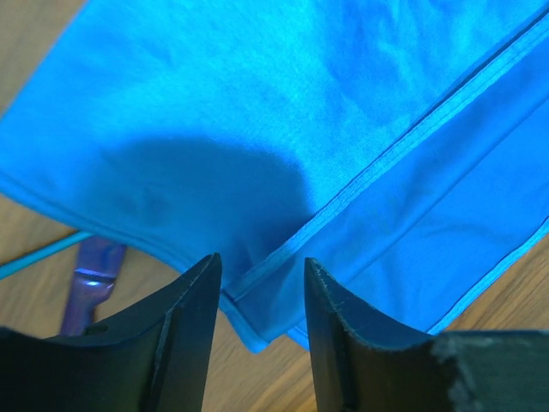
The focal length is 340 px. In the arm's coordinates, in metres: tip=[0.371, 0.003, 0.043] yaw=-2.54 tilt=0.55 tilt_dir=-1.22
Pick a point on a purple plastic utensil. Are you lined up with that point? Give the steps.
Purple plastic utensil: pixel (99, 259)
Where the gripper would land: (257, 247)
Error right in the picture ≈ -0.075 m
Error up in the picture ≈ -0.003 m
Picture right, in the arm's axes = (cos(yaw), sin(yaw)) = (cos(-2.54), sin(-2.54)) = (-0.824, -0.566)
Picture up, in the arm's axes = (-sin(yaw), cos(yaw)) = (0.566, -0.824)
Move = error right × picture right + error up × picture up = -0.075 × (-0.824, -0.566) + (-0.003) × (0.566, -0.824) = (0.060, 0.045) m
New position = tip + move = (0.371, 0.003) + (0.060, 0.045) = (0.431, 0.048) m
Length of the move = √(0.060² + 0.045²) = 0.075 m
Lined up (within 0.02 m)? 0.075 ≥ 0.02, so no
